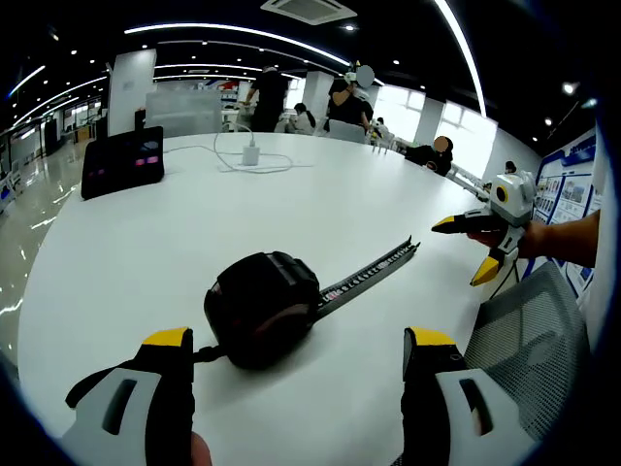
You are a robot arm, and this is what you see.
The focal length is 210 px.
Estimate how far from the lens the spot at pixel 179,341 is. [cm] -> 7.8 cm
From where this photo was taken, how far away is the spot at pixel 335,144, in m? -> 1.204 m
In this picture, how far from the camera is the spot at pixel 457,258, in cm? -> 35.6 cm
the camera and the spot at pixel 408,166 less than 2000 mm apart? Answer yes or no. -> yes
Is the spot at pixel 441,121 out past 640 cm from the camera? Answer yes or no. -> no
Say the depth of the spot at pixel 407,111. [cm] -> 469.8 cm
